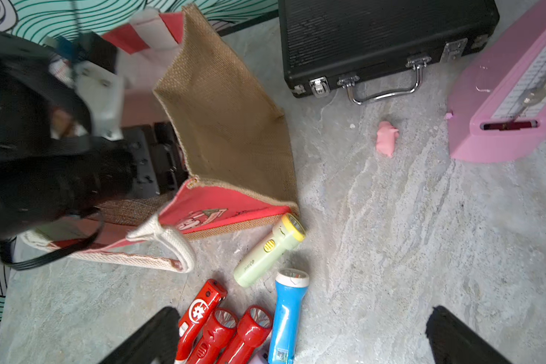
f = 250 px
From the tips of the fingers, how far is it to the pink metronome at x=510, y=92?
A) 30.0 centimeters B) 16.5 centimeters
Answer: A)
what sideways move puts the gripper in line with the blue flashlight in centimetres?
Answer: Left by 0.8 centimeters
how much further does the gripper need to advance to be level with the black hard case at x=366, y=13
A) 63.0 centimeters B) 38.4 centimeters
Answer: B)
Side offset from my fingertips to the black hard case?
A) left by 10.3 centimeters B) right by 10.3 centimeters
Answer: B)
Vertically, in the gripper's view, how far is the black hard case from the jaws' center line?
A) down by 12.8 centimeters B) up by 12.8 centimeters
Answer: B)
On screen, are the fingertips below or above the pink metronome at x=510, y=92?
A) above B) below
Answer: B)
